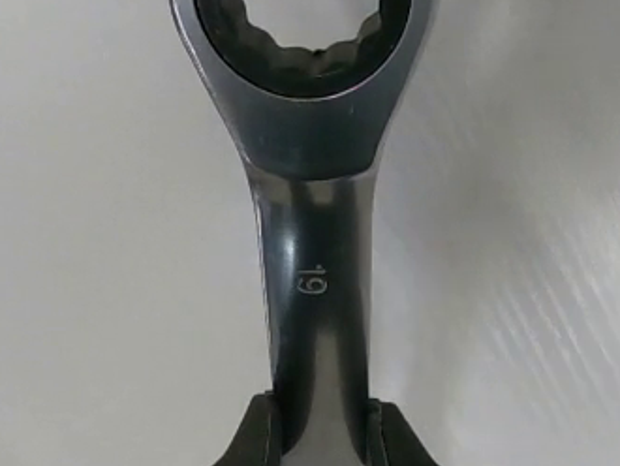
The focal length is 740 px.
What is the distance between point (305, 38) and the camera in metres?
0.191

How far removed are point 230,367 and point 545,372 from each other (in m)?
0.097

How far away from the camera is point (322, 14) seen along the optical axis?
0.616 feet

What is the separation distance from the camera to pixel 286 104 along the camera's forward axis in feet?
0.355

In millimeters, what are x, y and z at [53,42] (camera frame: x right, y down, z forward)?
(-72, -53, 216)

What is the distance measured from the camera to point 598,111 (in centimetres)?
17.3

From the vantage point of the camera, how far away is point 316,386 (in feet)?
0.423

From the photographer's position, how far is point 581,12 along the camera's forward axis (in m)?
0.168

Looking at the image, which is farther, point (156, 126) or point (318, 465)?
point (156, 126)

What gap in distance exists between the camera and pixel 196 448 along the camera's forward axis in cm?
25.0

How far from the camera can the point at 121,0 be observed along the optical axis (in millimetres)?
204

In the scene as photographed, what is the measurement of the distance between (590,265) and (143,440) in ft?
0.531

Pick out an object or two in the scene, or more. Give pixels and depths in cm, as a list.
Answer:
- wrench (307, 94): 10.8 cm

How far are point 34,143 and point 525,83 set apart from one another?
0.143m

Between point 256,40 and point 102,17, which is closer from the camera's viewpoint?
point 256,40

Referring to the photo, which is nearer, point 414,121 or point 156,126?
point 414,121

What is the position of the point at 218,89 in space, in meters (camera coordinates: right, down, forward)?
(-0.013, -0.020, 0.107)

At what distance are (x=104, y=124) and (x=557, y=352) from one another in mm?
143
